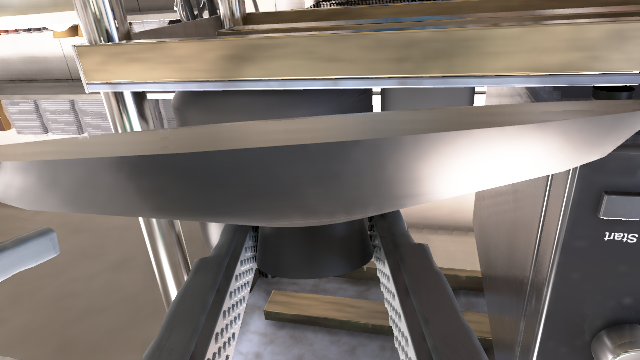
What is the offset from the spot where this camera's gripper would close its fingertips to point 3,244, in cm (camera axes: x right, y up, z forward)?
(-16.7, -1.7, 5.4)

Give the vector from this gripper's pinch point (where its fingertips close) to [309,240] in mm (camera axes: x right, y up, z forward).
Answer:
(-1, -2, -33)

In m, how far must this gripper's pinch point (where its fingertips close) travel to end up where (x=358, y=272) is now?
0.595

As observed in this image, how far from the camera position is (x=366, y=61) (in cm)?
29.7

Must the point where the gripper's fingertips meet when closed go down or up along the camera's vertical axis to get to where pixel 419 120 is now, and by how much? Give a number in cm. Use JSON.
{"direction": "up", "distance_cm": 3.0}

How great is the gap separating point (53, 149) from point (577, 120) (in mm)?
90

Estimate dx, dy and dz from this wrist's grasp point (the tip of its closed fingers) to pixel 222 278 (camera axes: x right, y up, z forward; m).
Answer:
(-0.025, -0.010, -0.050)

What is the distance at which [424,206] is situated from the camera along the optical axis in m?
2.407

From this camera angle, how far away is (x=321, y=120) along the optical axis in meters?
0.142

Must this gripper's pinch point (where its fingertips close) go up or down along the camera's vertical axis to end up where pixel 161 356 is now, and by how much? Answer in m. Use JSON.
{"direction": "down", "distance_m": 0.020}

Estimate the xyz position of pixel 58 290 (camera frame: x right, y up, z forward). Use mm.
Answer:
(-1384, -585, 2186)

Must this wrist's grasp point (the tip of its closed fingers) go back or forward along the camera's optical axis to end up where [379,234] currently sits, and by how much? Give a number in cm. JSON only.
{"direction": "back", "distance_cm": 3.1}

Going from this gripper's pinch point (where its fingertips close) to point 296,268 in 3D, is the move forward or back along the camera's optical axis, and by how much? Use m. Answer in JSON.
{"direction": "back", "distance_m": 0.033}

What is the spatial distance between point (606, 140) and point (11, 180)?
0.317 ft

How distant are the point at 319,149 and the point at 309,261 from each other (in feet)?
0.293

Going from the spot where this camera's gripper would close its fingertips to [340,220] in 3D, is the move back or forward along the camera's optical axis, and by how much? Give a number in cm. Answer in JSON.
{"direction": "back", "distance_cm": 5.8}

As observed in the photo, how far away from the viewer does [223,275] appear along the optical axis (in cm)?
11.9

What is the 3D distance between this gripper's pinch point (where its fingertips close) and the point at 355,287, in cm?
59.1

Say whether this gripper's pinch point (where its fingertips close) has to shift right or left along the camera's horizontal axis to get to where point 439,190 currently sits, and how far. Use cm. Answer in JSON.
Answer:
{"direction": "right", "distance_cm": 2.1}

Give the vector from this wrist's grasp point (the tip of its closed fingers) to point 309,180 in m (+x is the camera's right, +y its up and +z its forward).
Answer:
(0.001, 0.018, -0.112)
